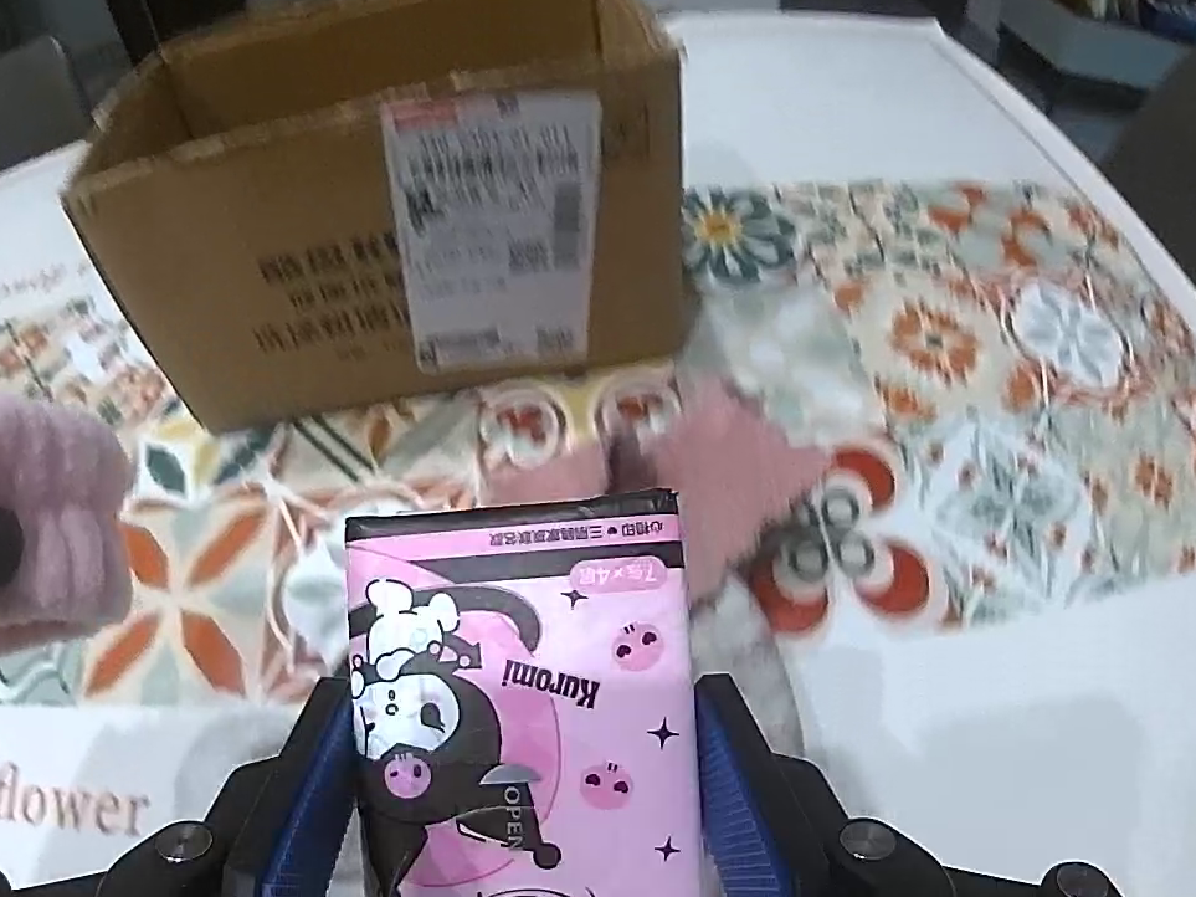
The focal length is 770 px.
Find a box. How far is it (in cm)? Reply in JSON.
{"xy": [507, 98], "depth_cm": 22.8}
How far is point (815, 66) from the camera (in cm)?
51.4
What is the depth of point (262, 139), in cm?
22.8
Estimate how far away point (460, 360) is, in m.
0.33
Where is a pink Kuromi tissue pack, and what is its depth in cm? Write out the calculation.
Position in the image: (520, 642)
Edges: (357, 745), (693, 722)
Size in the image = sqrt((693 - 357)^2 + (745 - 722)^2) = 337 px
True size: about 4.9 cm
Depth = focal length * true size / size in the image = 770 * 4.9 / 337 = 11.2 cm
